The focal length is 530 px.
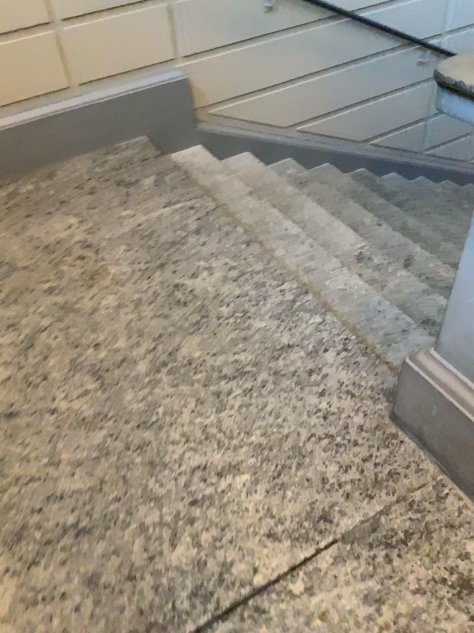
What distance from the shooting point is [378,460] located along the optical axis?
1443mm

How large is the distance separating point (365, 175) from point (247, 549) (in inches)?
127

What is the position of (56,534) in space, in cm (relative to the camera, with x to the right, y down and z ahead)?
(-47, 58, 137)

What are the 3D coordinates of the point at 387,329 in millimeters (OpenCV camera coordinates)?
(580, 73, 2010)

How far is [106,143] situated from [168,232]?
0.91 meters

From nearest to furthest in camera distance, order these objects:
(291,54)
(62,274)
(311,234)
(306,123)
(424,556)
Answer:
(424,556), (62,274), (311,234), (291,54), (306,123)

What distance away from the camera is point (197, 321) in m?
1.90

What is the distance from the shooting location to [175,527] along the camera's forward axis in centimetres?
136

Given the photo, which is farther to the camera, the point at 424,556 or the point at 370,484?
the point at 370,484

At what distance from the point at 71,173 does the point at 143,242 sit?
2.57 ft

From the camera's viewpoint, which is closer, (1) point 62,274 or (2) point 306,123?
(1) point 62,274

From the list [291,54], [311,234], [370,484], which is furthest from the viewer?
[291,54]

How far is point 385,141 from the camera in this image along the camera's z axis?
13.2 feet

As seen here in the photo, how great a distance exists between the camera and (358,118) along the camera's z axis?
377 centimetres

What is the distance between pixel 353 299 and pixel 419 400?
2.70ft

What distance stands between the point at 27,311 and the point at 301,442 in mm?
1166

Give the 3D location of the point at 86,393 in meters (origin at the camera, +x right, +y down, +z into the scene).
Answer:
(-0.48, 0.27, 1.70)

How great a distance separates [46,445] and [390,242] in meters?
2.09

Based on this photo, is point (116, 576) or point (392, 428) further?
point (392, 428)

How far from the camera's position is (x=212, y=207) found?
2.44 metres

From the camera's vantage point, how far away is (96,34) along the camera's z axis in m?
2.62

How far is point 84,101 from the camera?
2.73m

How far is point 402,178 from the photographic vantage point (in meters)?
4.24
